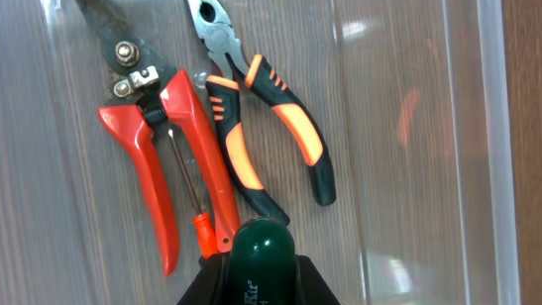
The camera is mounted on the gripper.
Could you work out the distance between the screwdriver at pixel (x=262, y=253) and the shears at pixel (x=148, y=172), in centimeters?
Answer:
10.4 cm.
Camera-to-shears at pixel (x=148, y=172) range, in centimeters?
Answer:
16.6 cm.
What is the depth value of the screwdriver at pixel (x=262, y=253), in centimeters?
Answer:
8.4 cm.
